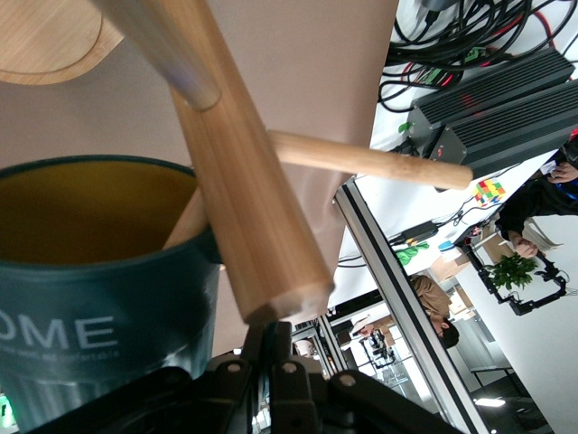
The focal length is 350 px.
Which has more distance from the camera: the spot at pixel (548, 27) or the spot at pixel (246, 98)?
the spot at pixel (548, 27)
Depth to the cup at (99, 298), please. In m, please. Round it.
0.09 metres
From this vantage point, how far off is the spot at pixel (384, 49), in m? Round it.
0.42 metres
